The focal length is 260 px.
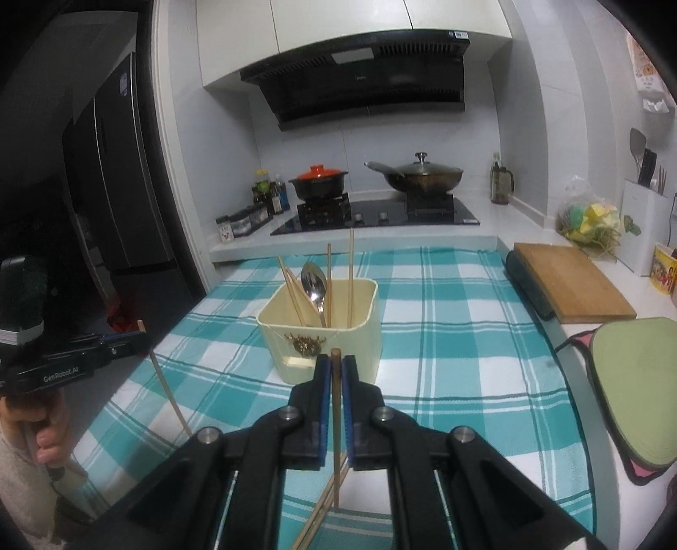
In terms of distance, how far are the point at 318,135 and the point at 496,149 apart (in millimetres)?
894

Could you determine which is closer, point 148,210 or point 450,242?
point 450,242

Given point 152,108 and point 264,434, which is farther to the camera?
point 152,108

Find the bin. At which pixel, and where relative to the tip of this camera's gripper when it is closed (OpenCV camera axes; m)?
(326, 334), offset (-0.011, 0.015, 0.187)

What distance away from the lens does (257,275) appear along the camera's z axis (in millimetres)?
792

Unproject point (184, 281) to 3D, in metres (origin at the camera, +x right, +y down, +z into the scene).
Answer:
(-0.644, -0.046, 0.983)

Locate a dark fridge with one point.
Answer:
[105, 169]

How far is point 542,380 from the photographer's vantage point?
0.952 feet

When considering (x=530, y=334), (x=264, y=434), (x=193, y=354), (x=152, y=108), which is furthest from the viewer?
(x=152, y=108)

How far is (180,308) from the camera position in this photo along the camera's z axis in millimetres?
1090

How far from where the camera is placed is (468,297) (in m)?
0.514

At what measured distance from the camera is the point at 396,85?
0.806m

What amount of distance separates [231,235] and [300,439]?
101.5 cm

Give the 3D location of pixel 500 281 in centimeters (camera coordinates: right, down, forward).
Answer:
(41.1, -2.9, 55.0)

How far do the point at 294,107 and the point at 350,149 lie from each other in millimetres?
352

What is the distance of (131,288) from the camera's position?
118.5 centimetres

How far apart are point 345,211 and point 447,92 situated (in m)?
0.725

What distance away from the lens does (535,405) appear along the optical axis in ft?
0.858

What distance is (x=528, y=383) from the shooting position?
0.974ft
